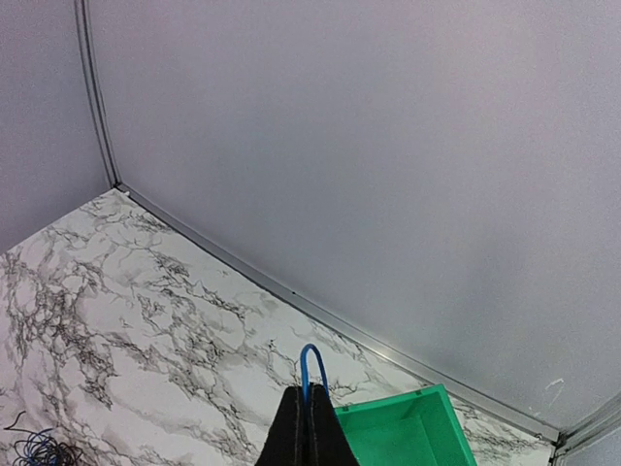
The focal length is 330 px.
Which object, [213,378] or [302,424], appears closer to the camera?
[302,424]

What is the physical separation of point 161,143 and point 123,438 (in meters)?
0.528

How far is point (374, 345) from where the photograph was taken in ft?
1.597

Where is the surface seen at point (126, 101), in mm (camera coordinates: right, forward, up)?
(-387, 632, 284)

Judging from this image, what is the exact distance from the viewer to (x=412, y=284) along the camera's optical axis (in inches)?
16.01

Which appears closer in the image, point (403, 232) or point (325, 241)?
point (403, 232)

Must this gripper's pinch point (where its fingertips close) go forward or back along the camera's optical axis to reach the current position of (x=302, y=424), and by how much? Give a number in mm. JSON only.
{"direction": "back", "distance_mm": 19}

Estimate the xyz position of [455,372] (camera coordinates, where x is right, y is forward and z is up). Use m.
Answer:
(0.228, 0.433, -0.211)

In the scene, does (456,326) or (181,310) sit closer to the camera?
(456,326)

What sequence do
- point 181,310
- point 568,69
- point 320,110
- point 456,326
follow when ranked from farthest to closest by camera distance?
point 181,310 > point 456,326 > point 320,110 > point 568,69

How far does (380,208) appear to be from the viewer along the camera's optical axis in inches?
15.04

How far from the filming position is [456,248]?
344 mm

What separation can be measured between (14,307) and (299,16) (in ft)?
2.308

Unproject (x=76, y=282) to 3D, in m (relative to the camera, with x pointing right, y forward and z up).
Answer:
(-0.443, 0.549, -0.101)

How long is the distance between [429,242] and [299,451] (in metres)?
0.334

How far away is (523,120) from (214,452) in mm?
491

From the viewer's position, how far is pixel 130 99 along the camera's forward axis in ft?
2.032

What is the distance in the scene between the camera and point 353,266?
456 millimetres

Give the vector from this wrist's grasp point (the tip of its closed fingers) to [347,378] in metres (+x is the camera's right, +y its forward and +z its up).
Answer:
(0.063, 0.346, -0.156)

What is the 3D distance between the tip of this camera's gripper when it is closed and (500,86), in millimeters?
284

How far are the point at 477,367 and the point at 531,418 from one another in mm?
148

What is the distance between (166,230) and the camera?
0.684m

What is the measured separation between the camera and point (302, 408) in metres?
0.083

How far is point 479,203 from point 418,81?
134 mm

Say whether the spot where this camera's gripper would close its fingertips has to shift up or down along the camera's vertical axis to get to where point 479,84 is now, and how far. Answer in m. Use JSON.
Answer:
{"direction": "up", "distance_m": 0.180}

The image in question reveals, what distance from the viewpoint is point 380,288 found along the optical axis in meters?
0.445

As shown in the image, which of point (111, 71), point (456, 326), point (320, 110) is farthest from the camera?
point (111, 71)
